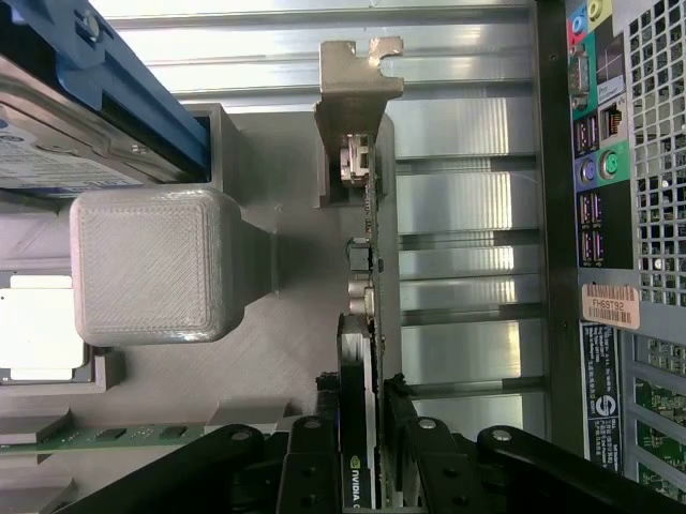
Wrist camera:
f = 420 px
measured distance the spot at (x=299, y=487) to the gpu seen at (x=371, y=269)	83 mm
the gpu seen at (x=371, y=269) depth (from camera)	147 mm
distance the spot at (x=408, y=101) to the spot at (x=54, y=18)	176 mm
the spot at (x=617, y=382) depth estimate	208 mm
